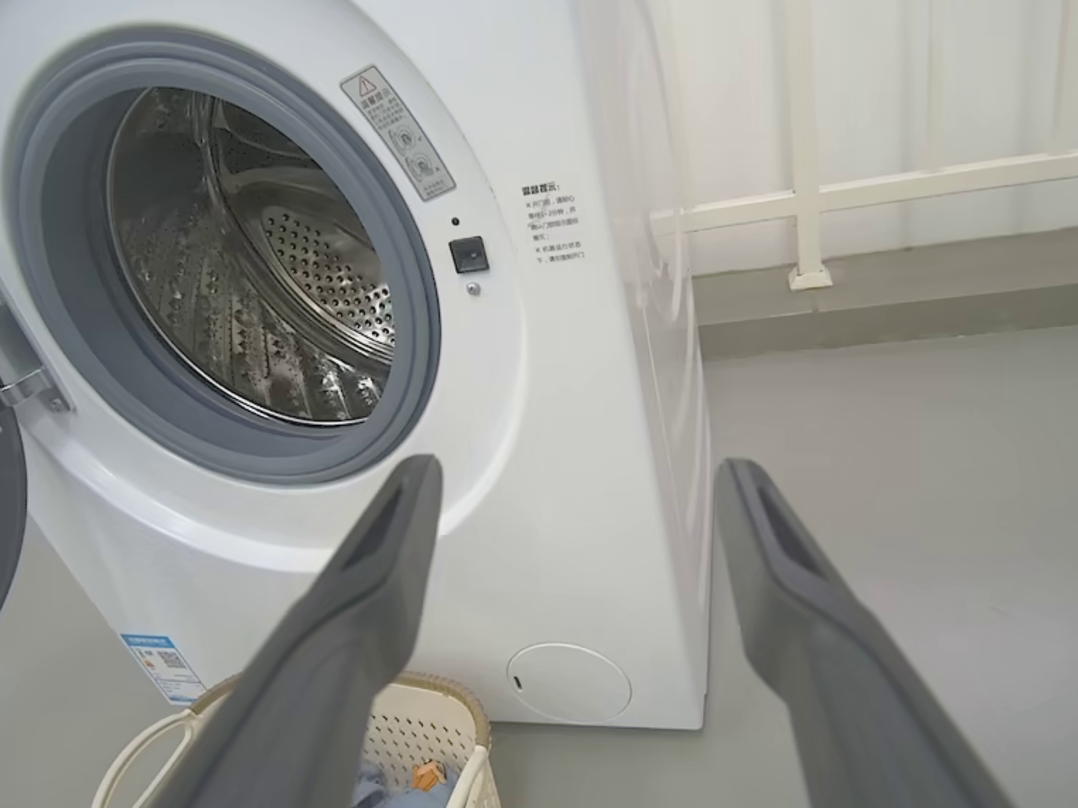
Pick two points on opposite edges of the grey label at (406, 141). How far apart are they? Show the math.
Physical size: about 7.9 cm
Endpoints: (356, 73), (443, 192)
Size in the image = sqrt((443 - 356)^2 + (192 - 73)^2) = 147 px
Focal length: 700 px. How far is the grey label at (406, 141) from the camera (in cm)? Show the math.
Depth = focal length * physical size / size in the image = 700 * 7.9 / 147 = 37.6 cm
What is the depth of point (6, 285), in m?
0.508
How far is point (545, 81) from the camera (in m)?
0.348
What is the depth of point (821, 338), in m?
1.138
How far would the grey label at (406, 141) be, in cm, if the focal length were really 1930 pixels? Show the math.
Depth = focal length * physical size / size in the image = 1930 * 7.9 / 147 = 103.7 cm
